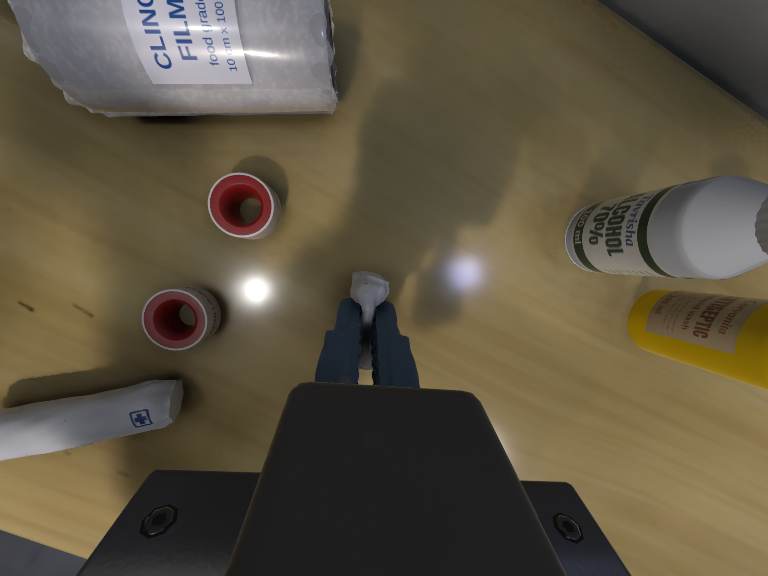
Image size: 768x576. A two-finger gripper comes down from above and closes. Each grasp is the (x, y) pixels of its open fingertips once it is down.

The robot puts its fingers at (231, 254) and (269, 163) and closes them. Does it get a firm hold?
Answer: Yes

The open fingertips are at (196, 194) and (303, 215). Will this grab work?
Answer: Yes

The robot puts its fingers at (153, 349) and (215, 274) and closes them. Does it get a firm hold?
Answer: Yes

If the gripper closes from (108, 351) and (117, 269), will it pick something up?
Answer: No

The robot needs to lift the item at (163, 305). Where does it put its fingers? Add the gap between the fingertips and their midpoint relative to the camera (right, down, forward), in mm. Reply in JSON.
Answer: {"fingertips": [[169, 269], [208, 359]], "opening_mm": 55, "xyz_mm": [-111, 16, 172]}

